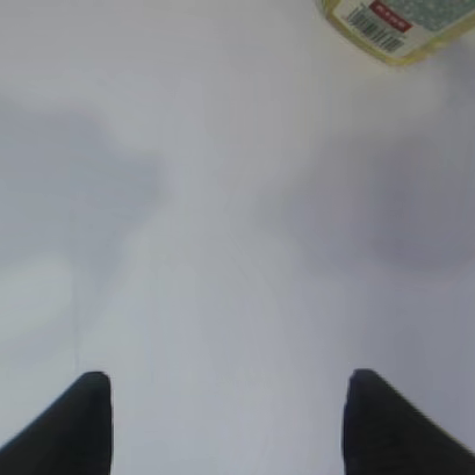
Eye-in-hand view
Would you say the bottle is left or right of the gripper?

Right.

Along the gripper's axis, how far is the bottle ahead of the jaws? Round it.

16 cm.

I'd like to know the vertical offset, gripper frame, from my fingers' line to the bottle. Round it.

Up by 8 cm.

